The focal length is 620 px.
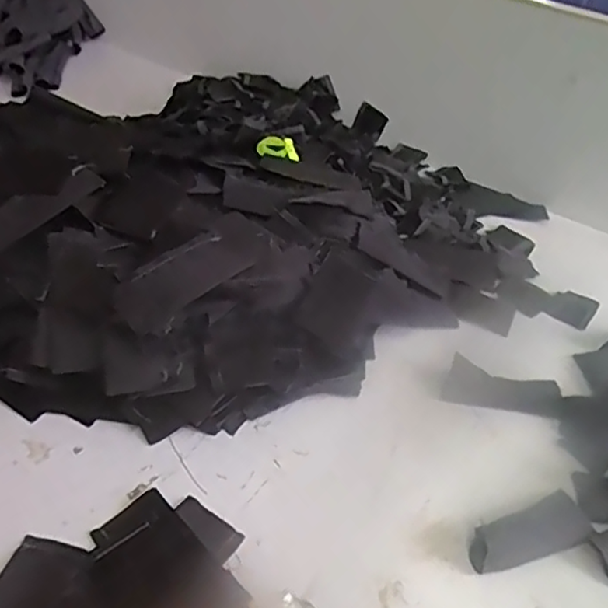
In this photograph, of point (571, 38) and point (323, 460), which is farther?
point (571, 38)

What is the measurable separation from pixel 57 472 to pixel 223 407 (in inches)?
5.34

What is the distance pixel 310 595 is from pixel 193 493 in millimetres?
115

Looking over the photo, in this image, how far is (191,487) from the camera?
1.553 feet

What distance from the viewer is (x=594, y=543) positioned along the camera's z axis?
18.02 inches

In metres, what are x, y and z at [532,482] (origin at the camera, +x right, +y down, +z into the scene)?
(0.188, 0.146, 0.508)

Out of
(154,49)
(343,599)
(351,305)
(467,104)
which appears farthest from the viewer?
(154,49)

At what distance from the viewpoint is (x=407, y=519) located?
473 millimetres

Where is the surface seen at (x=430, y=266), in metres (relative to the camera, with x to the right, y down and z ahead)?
(0.140, -0.042, 0.688)

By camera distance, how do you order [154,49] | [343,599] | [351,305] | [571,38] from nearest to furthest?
[343,599], [351,305], [571,38], [154,49]

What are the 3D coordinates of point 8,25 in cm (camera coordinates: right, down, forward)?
(-50.9, -48.0, 106.9)

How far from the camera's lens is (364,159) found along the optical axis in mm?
828

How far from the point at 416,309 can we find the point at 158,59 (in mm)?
858

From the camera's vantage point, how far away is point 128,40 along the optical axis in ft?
3.977

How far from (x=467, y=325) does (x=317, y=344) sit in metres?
0.175

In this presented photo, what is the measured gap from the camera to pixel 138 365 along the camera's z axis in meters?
0.486

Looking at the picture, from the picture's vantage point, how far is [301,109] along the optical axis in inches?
35.17

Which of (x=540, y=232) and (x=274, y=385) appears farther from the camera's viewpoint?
(x=540, y=232)

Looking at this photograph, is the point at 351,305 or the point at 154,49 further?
the point at 154,49

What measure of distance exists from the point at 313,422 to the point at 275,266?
140mm

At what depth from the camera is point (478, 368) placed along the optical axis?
579mm

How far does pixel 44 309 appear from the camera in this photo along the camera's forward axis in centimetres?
50.0

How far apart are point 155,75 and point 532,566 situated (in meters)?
1.084
